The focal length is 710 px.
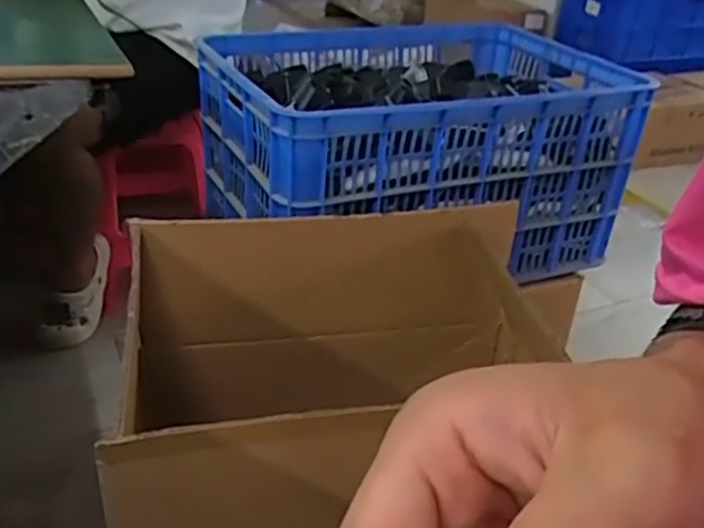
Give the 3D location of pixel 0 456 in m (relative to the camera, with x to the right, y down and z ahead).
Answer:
(-0.553, 0.302, 1.122)

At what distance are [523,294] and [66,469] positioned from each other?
788 millimetres

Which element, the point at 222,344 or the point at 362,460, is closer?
the point at 362,460

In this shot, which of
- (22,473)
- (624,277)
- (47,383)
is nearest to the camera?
(22,473)

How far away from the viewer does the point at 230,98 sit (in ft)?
3.181

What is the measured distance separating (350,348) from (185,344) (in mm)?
215

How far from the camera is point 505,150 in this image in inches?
37.30

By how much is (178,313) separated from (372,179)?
288mm

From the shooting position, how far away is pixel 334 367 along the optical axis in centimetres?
95.7

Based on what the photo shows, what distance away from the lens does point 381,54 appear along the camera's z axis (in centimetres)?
118.5

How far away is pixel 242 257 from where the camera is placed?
0.846 m

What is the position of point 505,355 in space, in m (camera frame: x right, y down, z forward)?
(0.213, 0.126, 0.989)

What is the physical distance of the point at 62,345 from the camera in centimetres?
149.3

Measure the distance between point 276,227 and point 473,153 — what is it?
11.11 inches

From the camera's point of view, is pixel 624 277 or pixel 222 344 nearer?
pixel 222 344

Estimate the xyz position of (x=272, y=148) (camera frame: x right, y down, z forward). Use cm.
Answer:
(-9.5, -13.8, 85.0)

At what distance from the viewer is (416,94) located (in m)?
1.052

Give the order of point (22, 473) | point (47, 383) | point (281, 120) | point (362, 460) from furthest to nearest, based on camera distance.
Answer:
point (47, 383) > point (22, 473) > point (281, 120) > point (362, 460)

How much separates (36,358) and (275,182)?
0.825 metres

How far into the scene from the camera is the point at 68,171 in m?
1.379

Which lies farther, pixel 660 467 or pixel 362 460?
pixel 362 460

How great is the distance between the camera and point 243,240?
83.5 centimetres

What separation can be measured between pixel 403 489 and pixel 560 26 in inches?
109.88
